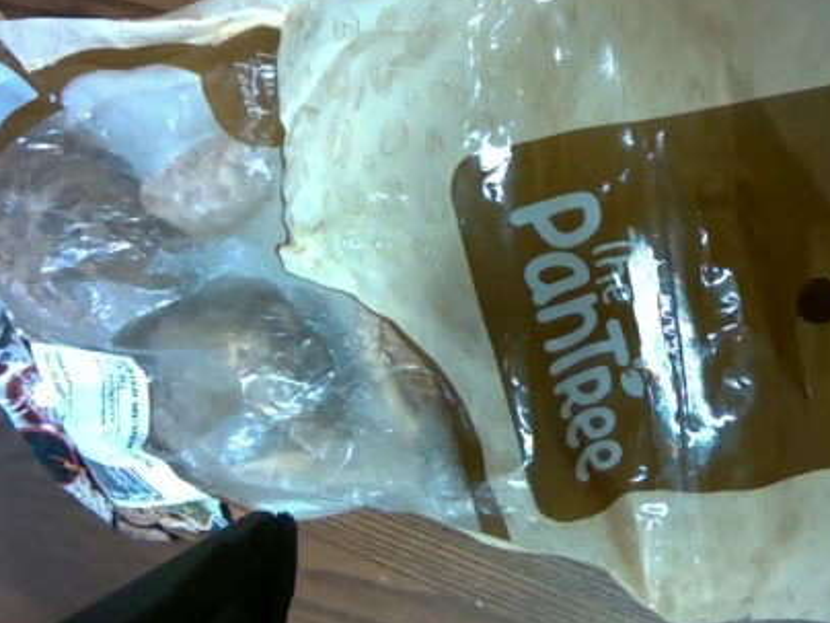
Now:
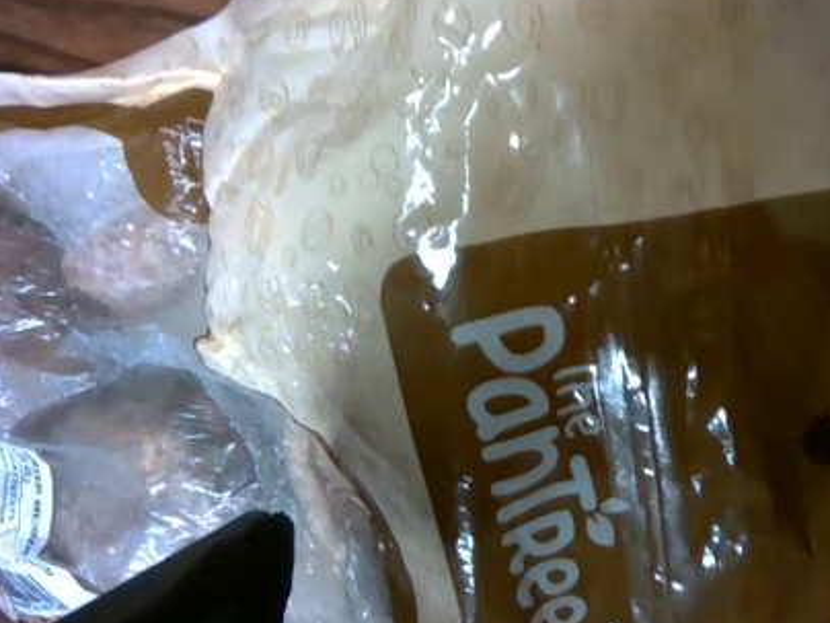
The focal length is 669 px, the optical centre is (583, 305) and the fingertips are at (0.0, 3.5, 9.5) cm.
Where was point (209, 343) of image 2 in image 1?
[291, 248]
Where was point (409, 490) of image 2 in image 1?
[476, 351]
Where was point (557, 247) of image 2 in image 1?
[594, 142]
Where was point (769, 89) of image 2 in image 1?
[762, 3]
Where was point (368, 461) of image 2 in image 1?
[437, 333]
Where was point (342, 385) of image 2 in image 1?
[417, 268]
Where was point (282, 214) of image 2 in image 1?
[361, 127]
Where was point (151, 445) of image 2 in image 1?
[234, 347]
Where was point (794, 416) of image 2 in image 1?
[790, 281]
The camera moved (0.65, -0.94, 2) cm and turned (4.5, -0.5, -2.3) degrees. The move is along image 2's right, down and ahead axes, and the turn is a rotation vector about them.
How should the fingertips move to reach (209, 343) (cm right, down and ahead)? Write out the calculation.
Same point in image 1: (291, 248)
Lens distortion: small
With the camera's turn undone = (291, 248) rotated by (-4.5, 0.5, 2.3) degrees = (301, 289)
Disparity in x = 301 − 209 = 92 px
Pixels from centre = 301 − 583 = -282 px
Depth = (focal length × move right − pixels from centre × move ahead) ÷ disparity = (669 × 0.65 − (-282) × 2) ÷ 92 = (434.85 − (-564)) ÷ 92 = 998.85 ÷ 92 = 10.9 cm
Right of the camera = (x − centre x) × depth ÷ focal length = (209 − 583) × 10.9 ÷ 669 = -6.1 cm
Down from the camera = (y − centre y) × depth ÷ focal length = (343 − 305) × 10.9 ÷ 669 = 0.6 cm
From the fingertips = (right, down, depth) − fingertips = (-6.1, 0.6, 10.9) − (0.0, 3.5, 9.5) = (-6.1, -2.9, 1.4) cm
Would closing now pinch that exact spot? no
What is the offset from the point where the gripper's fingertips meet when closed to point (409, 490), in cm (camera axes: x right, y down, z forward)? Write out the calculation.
Same point in image 1: (476, 351)
Lens distortion: small
With the camera's turn undone = (476, 351) rotated by (-4.5, 0.5, 2.3) degrees = (478, 400)
Disparity in y = 400 − 490 = -90 px
Pixels from centre = 400 − 305 = 95 px
Depth = (focal length × move down − pixels from centre × move ahead) ÷ disparity = (669 × (-0.94) − 95 × 2) ÷ (-90) = (-628.86 − 190) ÷ (-90) = -818.86 ÷ (-90) = 9.1 cm
Right of the camera = (x − centre x) × depth ÷ focal length = (409 − 583) × 9.1 ÷ 669 = -2.4 cm
Down from the camera = (y − centre y) × depth ÷ focal length = (490 − 305) × 9.1 ÷ 669 = 2.5 cm
From the fingertips = (right, down, depth) − fingertips = (-2.4, 2.5, 9.1) − (0.0, 3.5, 9.5) = (-2.4, -1.0, -0.4) cm
Would closing now pinch that exact spot? maybe
